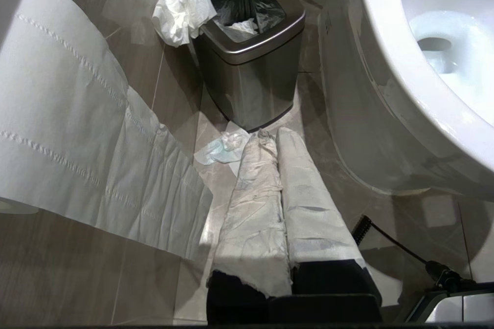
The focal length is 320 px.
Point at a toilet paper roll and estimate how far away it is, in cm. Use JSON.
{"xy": [50, 140], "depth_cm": 14.2}
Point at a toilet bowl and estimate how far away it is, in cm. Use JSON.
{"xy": [437, 43], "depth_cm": 56.5}
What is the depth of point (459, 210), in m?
0.651
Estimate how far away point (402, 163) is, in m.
0.481
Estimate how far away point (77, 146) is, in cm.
16.0
